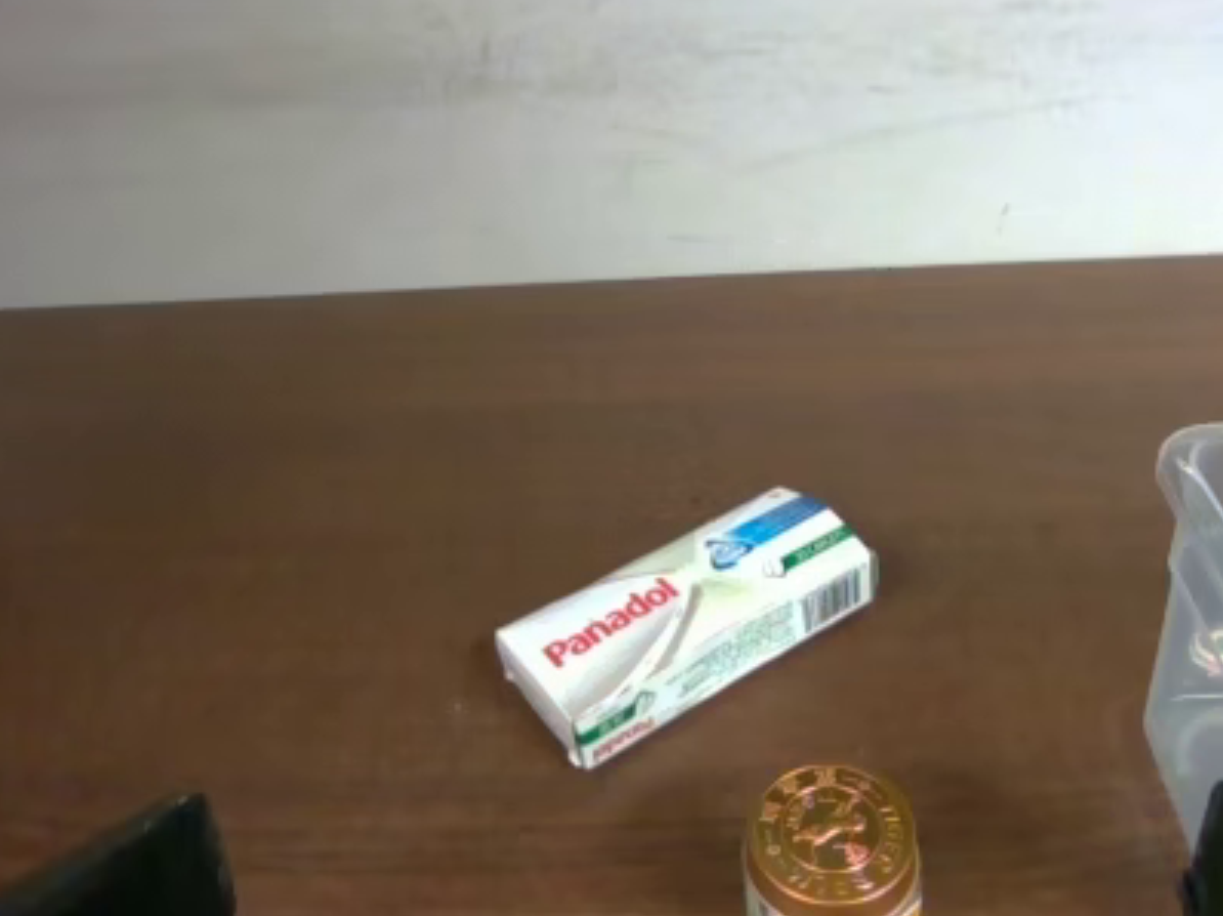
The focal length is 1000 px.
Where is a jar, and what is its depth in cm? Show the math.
Position in the image: (828, 834)
Edge pixels: (748, 891), (920, 891)
Span in the image = 920 − 748 = 172 px
True span ≈ 3.8 cm
Depth = focal length × true span / span in the image = 1000 × 3.8 / 172 = 22.1 cm
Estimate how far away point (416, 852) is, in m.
0.29
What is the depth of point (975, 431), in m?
0.46
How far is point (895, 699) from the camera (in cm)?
32.6
